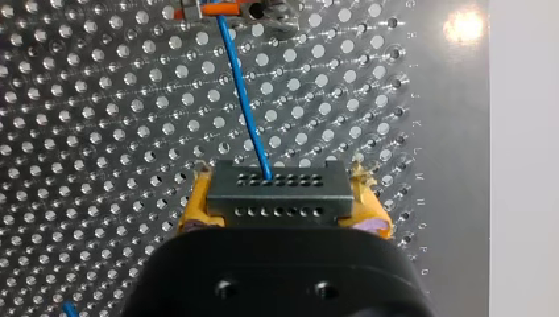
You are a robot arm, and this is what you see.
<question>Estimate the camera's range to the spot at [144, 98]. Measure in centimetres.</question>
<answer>Roughly 29.7 centimetres from the viewpoint.</answer>
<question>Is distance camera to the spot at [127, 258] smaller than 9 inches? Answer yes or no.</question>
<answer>No.</answer>
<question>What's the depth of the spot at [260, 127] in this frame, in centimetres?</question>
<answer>Estimated at 29.8 centimetres.</answer>
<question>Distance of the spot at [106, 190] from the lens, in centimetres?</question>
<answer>I'd say 32.2 centimetres.</answer>
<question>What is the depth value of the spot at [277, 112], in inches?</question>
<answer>11.5 inches from the camera.</answer>
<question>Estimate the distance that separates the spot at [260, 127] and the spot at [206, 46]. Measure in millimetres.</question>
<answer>Looks like 69 millimetres.</answer>
